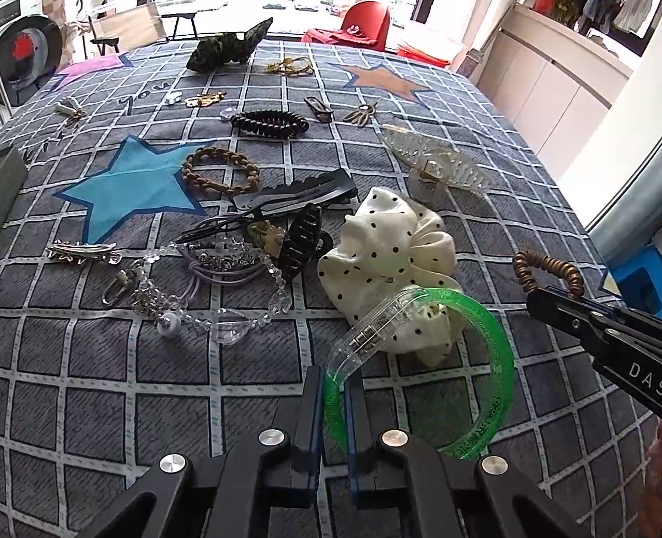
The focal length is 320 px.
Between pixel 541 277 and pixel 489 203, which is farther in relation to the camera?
pixel 489 203

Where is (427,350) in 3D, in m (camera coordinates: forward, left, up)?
(0.140, -0.045, -0.037)

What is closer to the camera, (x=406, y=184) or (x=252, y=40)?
(x=406, y=184)

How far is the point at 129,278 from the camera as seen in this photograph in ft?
0.500

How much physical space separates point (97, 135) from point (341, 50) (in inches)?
15.65

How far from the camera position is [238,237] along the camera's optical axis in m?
0.171

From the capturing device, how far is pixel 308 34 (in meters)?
1.331

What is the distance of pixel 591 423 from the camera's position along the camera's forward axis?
0.481 feet

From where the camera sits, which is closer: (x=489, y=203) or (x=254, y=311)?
(x=254, y=311)

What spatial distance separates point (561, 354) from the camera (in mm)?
175

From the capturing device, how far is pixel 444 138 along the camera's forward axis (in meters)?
0.305

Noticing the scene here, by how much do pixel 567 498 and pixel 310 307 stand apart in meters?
0.199

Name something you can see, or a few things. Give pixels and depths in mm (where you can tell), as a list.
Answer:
- black spiral tie (269,123)
- grey checked cloth (123,405): 116 mm
- green translucent bangle (487,384)
- black clip (300,239): 165 mm
- bead chain (207,301)
- braided bracelet (220,175)

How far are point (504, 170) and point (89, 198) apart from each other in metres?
0.382

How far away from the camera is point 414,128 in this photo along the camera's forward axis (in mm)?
305

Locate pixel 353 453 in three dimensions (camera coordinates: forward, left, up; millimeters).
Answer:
(73, -6, -48)

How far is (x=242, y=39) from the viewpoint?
311 mm

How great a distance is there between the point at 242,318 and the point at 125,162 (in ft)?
0.565
